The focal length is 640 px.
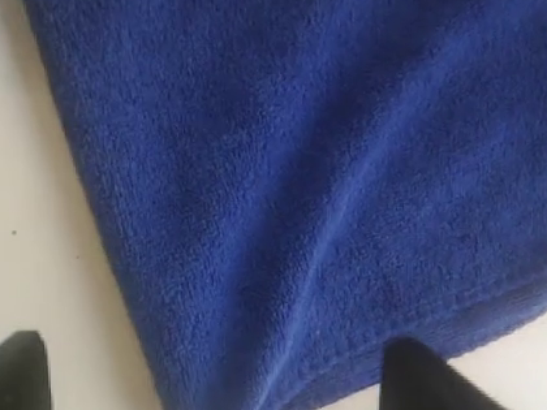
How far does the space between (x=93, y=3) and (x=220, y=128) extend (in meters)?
0.049

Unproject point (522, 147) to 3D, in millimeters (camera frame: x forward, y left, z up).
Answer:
(217, -80, 18)

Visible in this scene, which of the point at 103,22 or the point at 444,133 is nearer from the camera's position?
the point at 103,22

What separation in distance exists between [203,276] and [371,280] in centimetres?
5.2

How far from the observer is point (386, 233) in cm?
20.1

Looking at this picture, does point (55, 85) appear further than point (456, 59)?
No

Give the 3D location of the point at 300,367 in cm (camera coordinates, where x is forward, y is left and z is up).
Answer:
(19.0, -0.8, -4.8)

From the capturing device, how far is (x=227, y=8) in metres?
0.188

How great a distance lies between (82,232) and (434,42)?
12.1 centimetres

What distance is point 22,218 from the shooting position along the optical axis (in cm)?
17.0

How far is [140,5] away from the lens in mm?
178

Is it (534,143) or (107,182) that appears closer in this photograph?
(107,182)

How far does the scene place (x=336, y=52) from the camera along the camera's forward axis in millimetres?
198

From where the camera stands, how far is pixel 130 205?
6.87 inches

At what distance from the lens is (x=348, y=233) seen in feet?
0.645

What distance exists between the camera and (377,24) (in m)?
0.203

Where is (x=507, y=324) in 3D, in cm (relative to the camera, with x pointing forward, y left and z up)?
(21.6, -7.5, -3.9)

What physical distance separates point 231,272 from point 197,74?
58mm

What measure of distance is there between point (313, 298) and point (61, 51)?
100 millimetres

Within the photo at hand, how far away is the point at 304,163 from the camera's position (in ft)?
0.628

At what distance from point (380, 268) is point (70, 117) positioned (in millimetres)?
101
